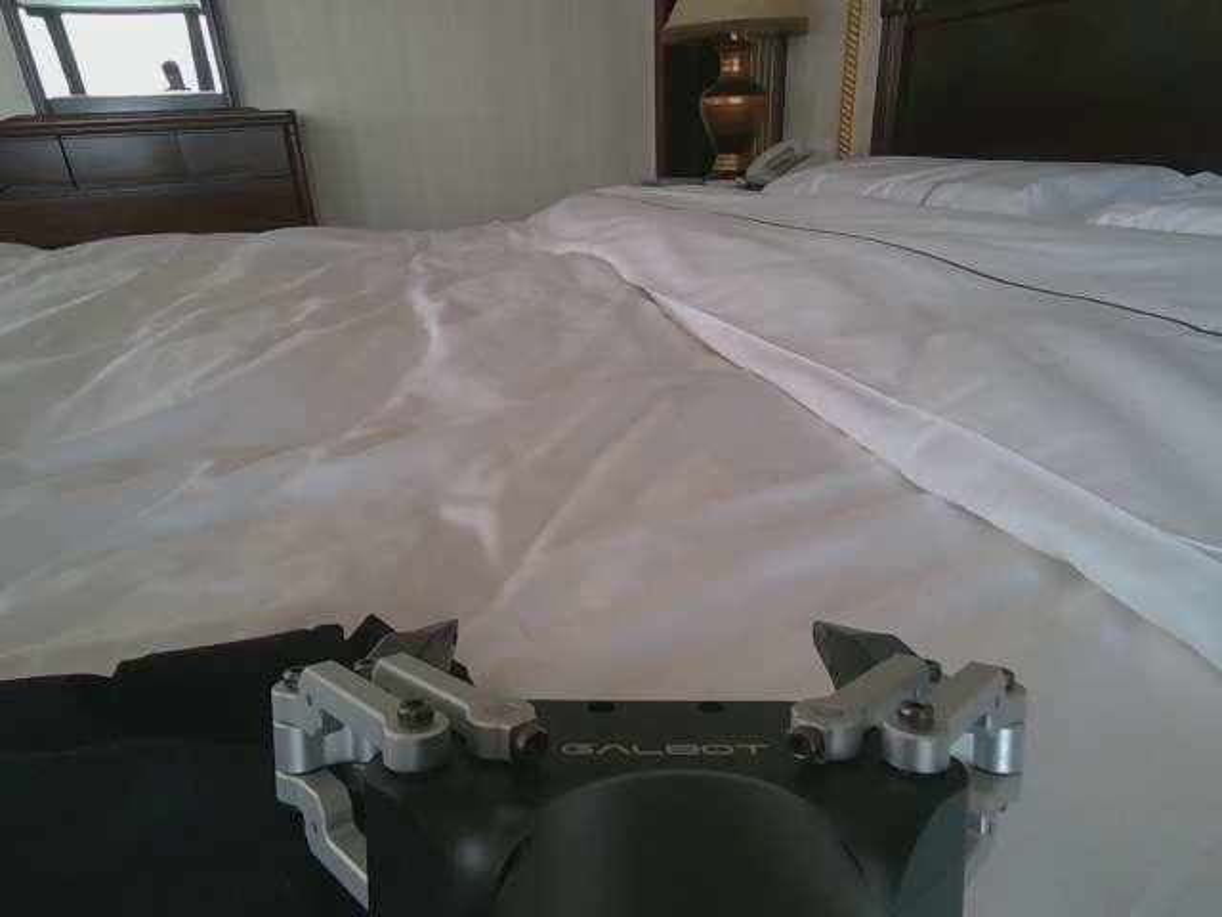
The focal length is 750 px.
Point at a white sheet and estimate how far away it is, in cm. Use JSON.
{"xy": [273, 430], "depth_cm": 50.7}
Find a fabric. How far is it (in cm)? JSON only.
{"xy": [1016, 190], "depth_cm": 115.6}
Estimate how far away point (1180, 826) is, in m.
0.20
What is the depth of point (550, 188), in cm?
342.2
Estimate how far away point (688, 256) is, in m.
0.79
